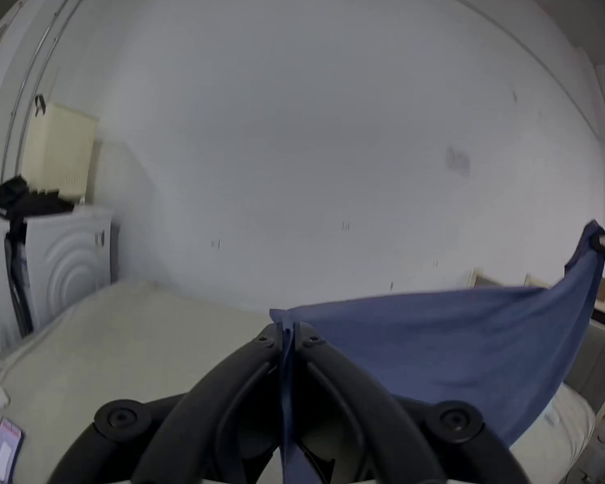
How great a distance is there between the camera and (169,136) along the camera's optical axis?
102.4cm

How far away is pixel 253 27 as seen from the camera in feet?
3.08

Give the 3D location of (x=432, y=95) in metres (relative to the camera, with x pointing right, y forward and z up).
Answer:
(0.818, 1.083, 0.875)

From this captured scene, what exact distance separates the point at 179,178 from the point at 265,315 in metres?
0.82

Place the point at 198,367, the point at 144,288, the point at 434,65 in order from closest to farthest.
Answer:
1. the point at 198,367
2. the point at 144,288
3. the point at 434,65

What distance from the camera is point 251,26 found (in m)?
0.93

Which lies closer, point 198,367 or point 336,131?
point 198,367

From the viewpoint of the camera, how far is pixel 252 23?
93.0 centimetres

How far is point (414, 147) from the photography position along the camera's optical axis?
1133 mm

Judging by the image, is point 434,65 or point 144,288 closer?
point 144,288

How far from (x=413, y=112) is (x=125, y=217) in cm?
178.3

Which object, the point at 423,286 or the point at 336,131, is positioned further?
the point at 423,286

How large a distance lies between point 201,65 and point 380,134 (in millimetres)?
1083

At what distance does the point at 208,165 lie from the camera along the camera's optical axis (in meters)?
1.07

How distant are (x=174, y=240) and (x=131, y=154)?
1.913ft

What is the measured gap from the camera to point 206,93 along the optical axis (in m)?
1.00

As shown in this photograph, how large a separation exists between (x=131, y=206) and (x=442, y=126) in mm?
1906

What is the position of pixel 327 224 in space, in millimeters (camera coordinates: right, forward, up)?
(129, 1163, 88)

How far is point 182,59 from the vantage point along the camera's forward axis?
3.082 ft

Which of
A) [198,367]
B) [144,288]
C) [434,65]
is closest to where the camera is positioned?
[198,367]

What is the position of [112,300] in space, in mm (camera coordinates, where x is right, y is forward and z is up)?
(-783, 732, -261)

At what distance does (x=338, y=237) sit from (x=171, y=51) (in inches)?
59.52

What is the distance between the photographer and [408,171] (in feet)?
3.79
